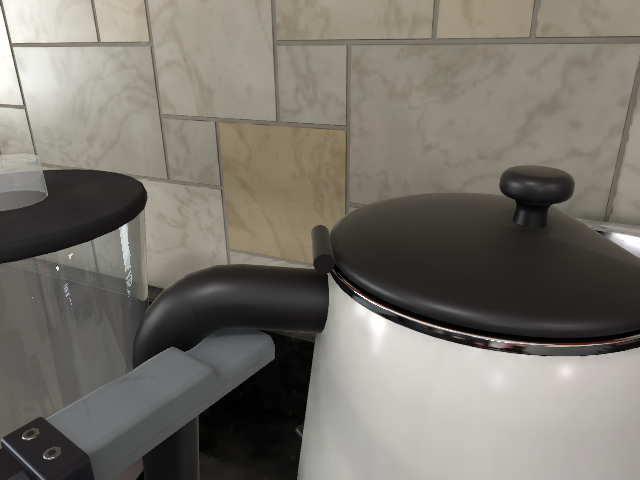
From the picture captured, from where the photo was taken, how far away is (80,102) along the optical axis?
1.333 ft

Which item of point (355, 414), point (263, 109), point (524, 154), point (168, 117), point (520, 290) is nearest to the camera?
point (520, 290)

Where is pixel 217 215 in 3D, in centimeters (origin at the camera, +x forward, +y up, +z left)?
(38.7, 1.9, 8.0)

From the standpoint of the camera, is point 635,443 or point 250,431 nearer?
point 635,443

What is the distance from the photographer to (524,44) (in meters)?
0.259

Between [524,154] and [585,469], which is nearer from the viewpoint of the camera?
[585,469]

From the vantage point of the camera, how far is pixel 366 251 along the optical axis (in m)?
0.161

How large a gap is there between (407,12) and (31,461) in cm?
26.8

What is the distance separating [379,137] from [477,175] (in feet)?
0.210

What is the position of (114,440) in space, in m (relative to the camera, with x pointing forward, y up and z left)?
(0.132, -0.053, 0.055)

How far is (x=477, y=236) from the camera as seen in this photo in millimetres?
163

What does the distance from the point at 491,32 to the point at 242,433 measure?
0.328 metres

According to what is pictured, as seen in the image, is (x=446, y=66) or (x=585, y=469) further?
(x=446, y=66)

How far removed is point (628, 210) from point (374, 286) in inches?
7.63

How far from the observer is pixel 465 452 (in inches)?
5.44

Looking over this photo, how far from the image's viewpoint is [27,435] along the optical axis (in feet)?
0.422

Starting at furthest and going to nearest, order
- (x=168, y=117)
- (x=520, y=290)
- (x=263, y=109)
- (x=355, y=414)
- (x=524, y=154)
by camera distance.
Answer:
(x=168, y=117), (x=263, y=109), (x=524, y=154), (x=355, y=414), (x=520, y=290)

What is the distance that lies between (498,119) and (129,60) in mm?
268

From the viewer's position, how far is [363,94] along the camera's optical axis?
0.304 m

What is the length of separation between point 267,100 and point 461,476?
262 mm

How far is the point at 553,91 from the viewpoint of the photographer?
10.26 inches

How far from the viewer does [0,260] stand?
20.5cm

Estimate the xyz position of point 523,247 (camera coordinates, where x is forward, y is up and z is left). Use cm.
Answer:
(15.5, -0.2, -6.4)
